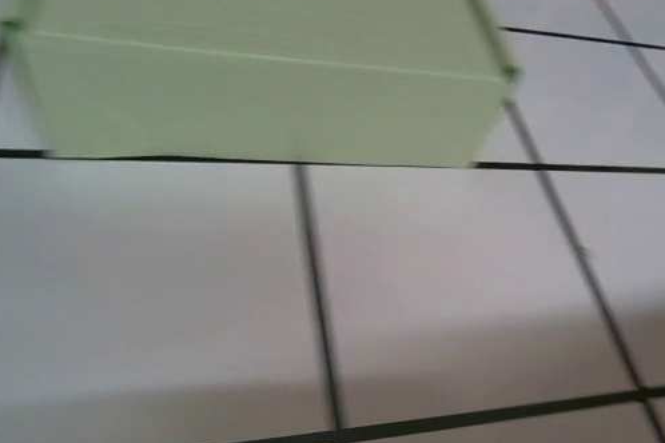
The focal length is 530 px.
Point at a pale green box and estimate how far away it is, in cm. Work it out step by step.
Location: (351, 60)
Opposite edges: (16, 61), (512, 61)
Size in the image = 512 - 16 = 496 px
Physical size ≈ 14.8 cm
Distance from the camera = focal length · physical size / size in the image = 530 · 14.8 / 496 = 15.8 cm
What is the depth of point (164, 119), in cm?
16.3
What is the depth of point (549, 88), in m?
0.255
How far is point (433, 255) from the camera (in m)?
0.181
